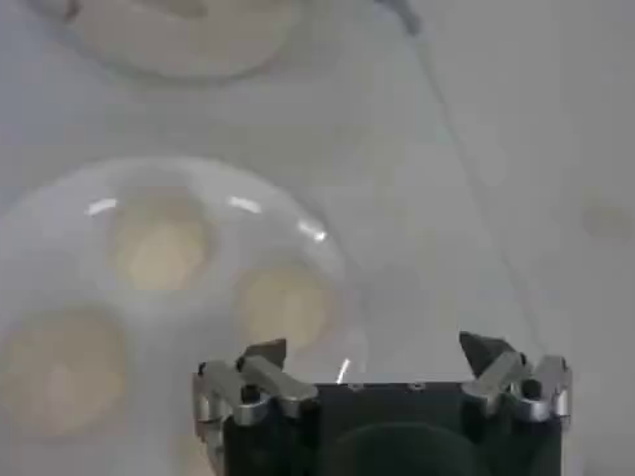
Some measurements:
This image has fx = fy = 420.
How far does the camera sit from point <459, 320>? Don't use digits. Fifty centimetres.
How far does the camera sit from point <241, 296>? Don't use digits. Forty-one centimetres.
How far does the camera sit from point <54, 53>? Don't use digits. Forty-four centimetres.
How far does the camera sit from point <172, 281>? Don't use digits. Thirty-nine centimetres.
